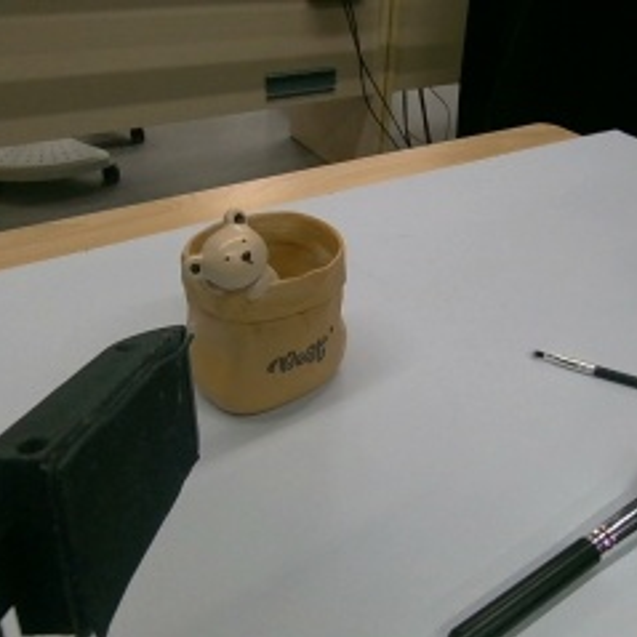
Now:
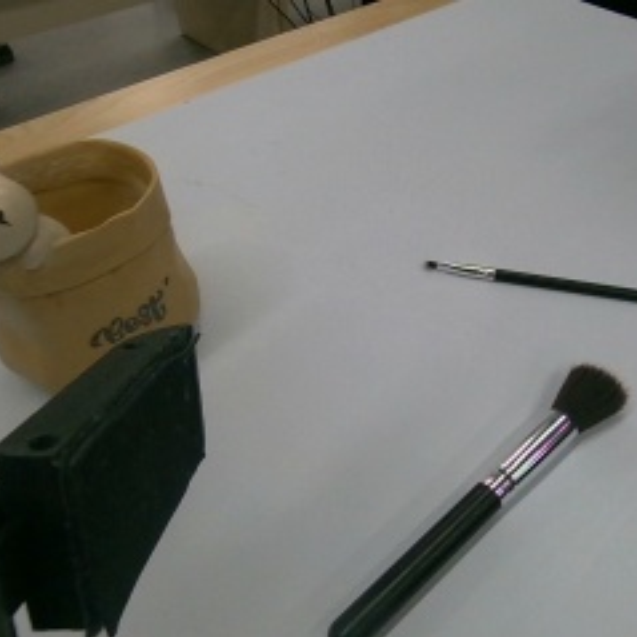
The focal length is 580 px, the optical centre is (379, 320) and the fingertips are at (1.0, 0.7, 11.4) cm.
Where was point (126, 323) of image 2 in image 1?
[297, 357]
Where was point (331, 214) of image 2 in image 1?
[452, 300]
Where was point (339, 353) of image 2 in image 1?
[458, 414]
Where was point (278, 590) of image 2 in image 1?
[405, 595]
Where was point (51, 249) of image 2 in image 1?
[268, 287]
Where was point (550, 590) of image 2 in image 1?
out of view
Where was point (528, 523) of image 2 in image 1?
[624, 582]
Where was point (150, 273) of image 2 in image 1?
[323, 320]
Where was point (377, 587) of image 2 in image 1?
[493, 606]
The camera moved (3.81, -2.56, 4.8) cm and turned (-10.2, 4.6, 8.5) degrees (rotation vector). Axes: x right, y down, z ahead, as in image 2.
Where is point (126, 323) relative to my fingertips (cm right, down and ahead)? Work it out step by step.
In image 1: (297, 357)
Lens distortion: small
Without the rotation = (297, 357) rotated by (10.2, -4.6, -8.5) degrees = (247, 269)
Shift in x = 247 - 126 = 121 px
Pixels from centre = 247 - 379 = -132 px
Depth = (focal length * move right - pixels from centre * move ahead) / shift = (580 * 3.81 - (-132) * 4.8) / 121 = (2209.8 - (-633.6)) / 121 = 2843.4 / 121 = 23.5 cm
Right of the camera = (x - centre x) * depth / focal length = (126 - 379) * 23.5 / 580 = -10.3 cm
Down from the camera = (y - centre y) * depth / focal length = (323 - 320) * 23.5 / 580 = 0.1 cm
Offset = (right, down, depth) - fingertips = (-10.3, 0.1, 23.5) - (1.0, 0.7, 11.4) = (-11.3, -0.6, 12.1) cm
Between the fingers? no
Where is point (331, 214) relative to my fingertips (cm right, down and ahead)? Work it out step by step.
In image 1: (452, 300)
Lens distortion: small
Without the rotation = (452, 300) rotated by (10.2, -4.6, -8.5) degrees = (395, 188)
Shift in x = 395 - 331 = 64 px
Pixels from centre = 395 - 379 = 16 px
Depth = (focal length * move right - pixels from centre * move ahead) / shift = (580 * 3.81 - 16 * 4.8) / 64 = (2209.8 - 76.8) / 64 = 2133 / 64 = 33.3 cm
Right of the camera = (x - centre x) * depth / focal length = (331 - 379) * 33.3 / 580 = -2.8 cm
Down from the camera = (y - centre y) * depth / focal length = (214 - 320) * 33.3 / 580 = -6.1 cm
Offset = (right, down, depth) - fingertips = (-2.8, -6.1, 33.3) - (1.0, 0.7, 11.4) = (-3.8, -6.8, 21.9) cm
Between the fingers? no
